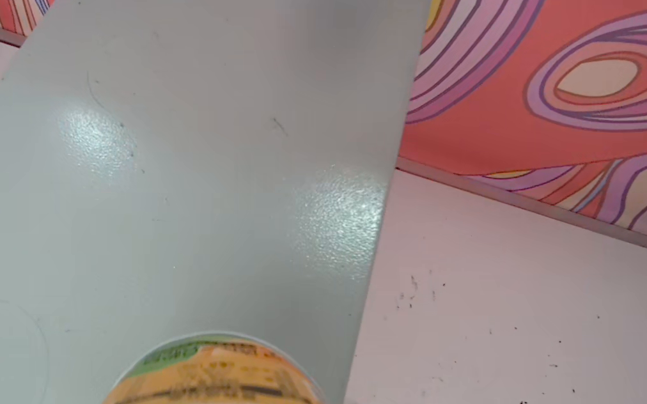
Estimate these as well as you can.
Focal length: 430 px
the point at (315, 233) distance from lens (inches):
7.9
camera range to the point at (41, 312) (inches):
6.0
the point at (205, 213)-to-point at (546, 264) depth gap (inches):
18.6
farther one between the point at (114, 282) and the point at (107, 96):
point at (107, 96)
the point at (362, 137) camera distance (inches):
9.1
dist the point at (41, 312) to the point at (362, 137) (inches):
6.7
the point at (205, 213) → the point at (315, 233) length (inches):
2.0
